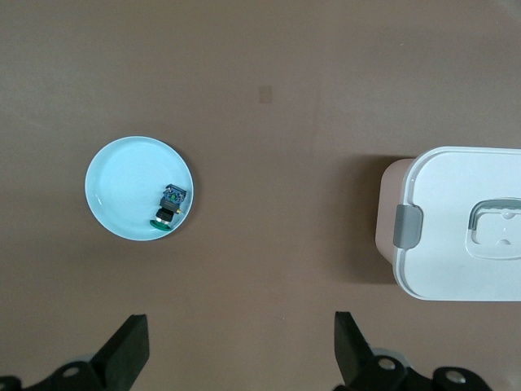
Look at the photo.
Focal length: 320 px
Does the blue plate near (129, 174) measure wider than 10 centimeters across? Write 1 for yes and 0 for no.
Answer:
1
